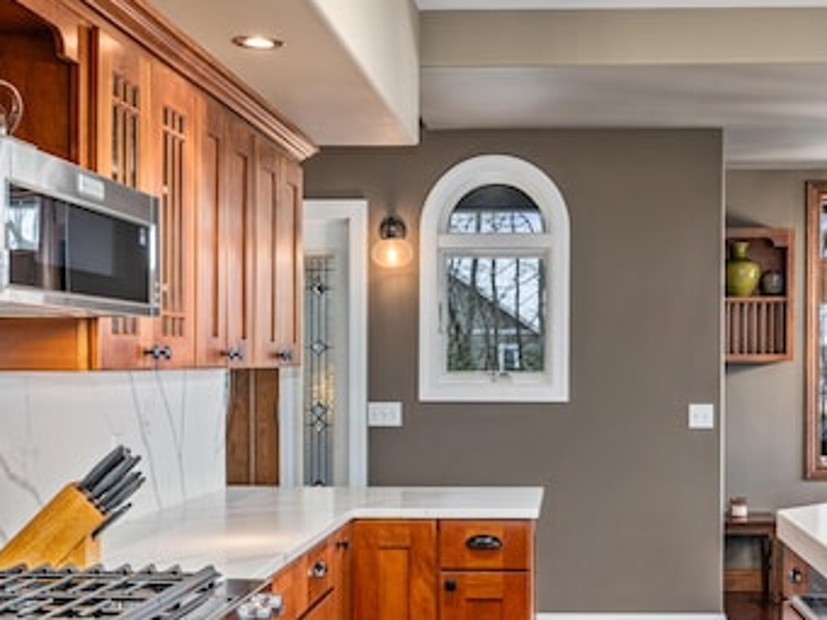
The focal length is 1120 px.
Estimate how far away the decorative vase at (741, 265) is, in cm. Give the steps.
Endpoints: (743, 240), (743, 298)
Real span ≈ 31.5 cm
Span in the image = 298 - 240 = 58 px
Distance = focal length · real span / span in the image = 1120 · 31.5 / 58 = 608.3 cm
